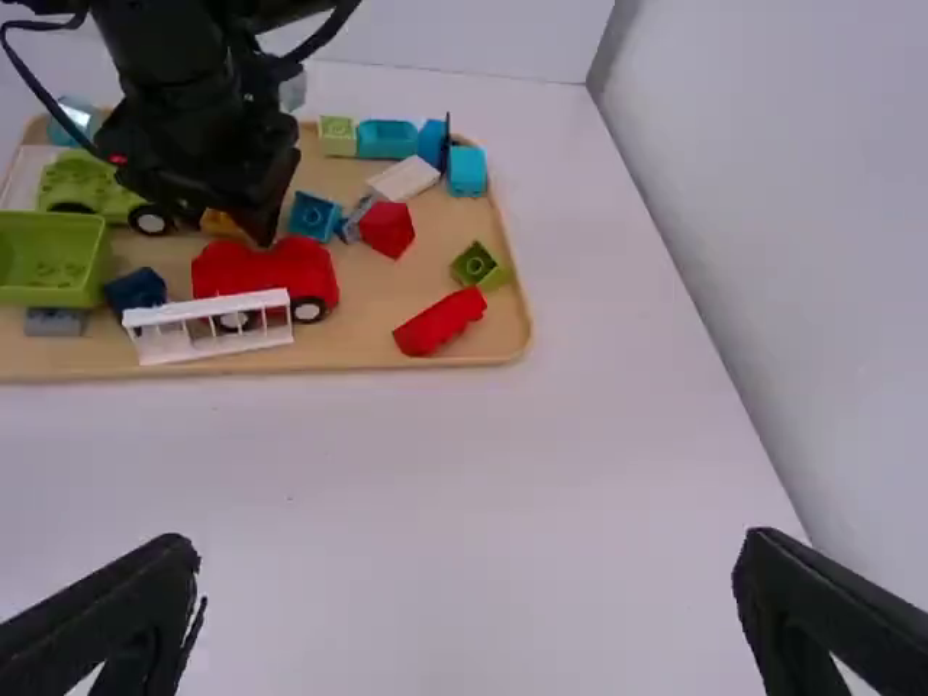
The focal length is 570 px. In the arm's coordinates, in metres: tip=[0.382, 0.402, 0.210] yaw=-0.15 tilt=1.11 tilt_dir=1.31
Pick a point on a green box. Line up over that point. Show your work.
Green box: at (52, 253)
Spot straight below the gripper: below the picture
Offset right in the picture ≈ -0.235 m
Offset up in the picture ≈ 0.248 m
Picture right, in the arm's axes = (cos(yaw), sin(yaw)) = (cos(-0.15), sin(-0.15)) = (0.989, -0.149)
Picture up, in the arm's axes = (-sin(yaw), cos(yaw)) = (0.149, 0.989)
Move = offset right · picture right + offset up · picture up = -0.235 · (0.989, -0.149) + 0.248 · (0.149, 0.989) = (-0.195, 0.280) m
Target = tip + move = (0.382, 0.402) + (-0.195, 0.280) = (0.187, 0.682) m
Length of the move = √((-0.195)² + 0.280²) = 0.341 m
Already lined up (within 0.02 m)? 0.341 ≥ 0.02, so no
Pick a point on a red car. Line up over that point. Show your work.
Red car: at (295, 264)
Spot straight below the gripper: below the picture
Offset right in the picture ≈ -0.080 m
Offset up in the picture ≈ 0.263 m
Picture right, in the arm's axes = (cos(yaw), sin(yaw)) = (cos(-0.15), sin(-0.15)) = (0.989, -0.149)
Picture up, in the arm's axes = (-sin(yaw), cos(yaw)) = (0.149, 0.989)
Move = offset right · picture right + offset up · picture up = -0.080 · (0.989, -0.149) + 0.263 · (0.149, 0.989) = (-0.040, 0.272) m
Target = tip + move = (0.382, 0.402) + (-0.040, 0.272) = (0.342, 0.674) m
Length of the move = √((-0.040)² + 0.272²) = 0.275 m
Already lined up (within 0.02 m)? 0.275 ≥ 0.02, so no
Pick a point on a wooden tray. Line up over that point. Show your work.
Wooden tray: at (384, 290)
Spot straight below the gripper: below the picture
Offset right in the picture ≈ -0.016 m
Offset up in the picture ≈ 0.277 m
Picture right, in the arm's axes = (cos(yaw), sin(yaw)) = (cos(-0.15), sin(-0.15)) = (0.989, -0.149)
Picture up, in the arm's axes = (-sin(yaw), cos(yaw)) = (0.149, 0.989)
Move = offset right · picture right + offset up · picture up = -0.016 · (0.989, -0.149) + 0.277 · (0.149, 0.989) = (0.025, 0.276) m
Target = tip + move = (0.382, 0.402) + (0.025, 0.276) = (0.407, 0.678) m
Length of the move = √(0.025² + 0.276²) = 0.277 m
Already lined up (within 0.02 m)? 0.277 ≥ 0.02, so no
